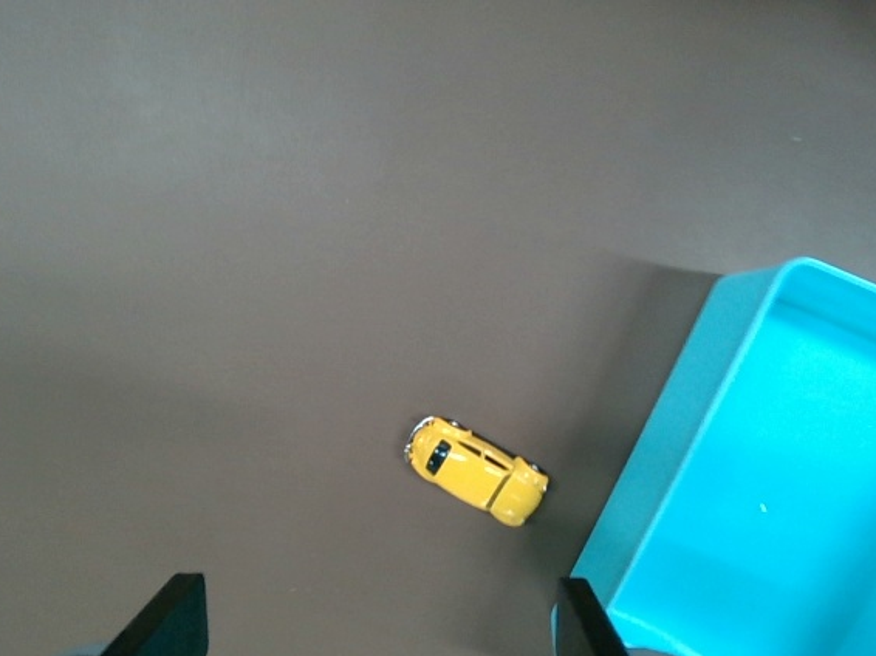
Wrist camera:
Q: For the car, is its width over 0.02 m? Write 1 for yes and 0 for no.
A: 1
Q: In the actual world, the car at (477,469) is how far from the empty bin at (794,511)? Answer in metres.
A: 0.244 m
Q: Estimate depth: the empty bin. Answer in metres.
A: 0.446 m
Q: How long is the car please? Answer in metres.
A: 0.106 m
